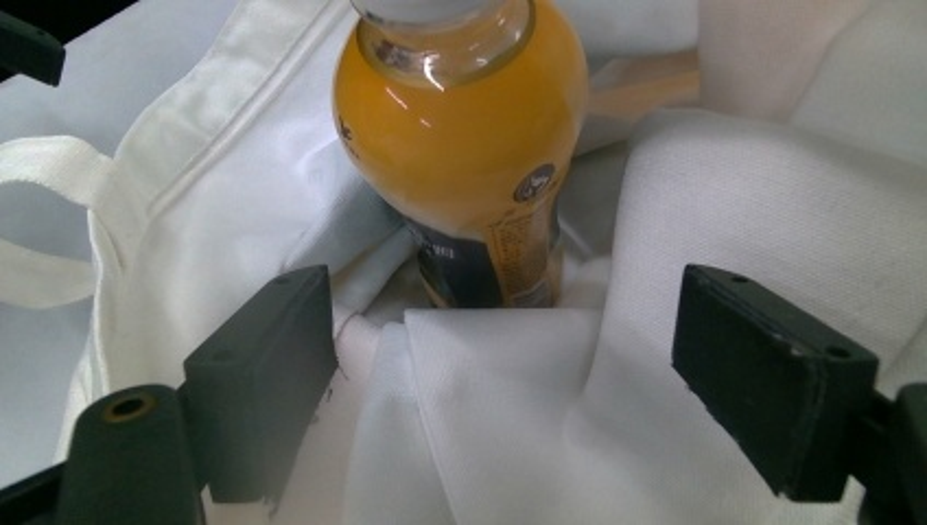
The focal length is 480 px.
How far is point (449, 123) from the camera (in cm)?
9.3
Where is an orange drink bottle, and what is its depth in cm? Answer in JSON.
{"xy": [471, 141], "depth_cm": 9.5}
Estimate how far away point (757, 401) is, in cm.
7.3
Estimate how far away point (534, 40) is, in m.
0.09
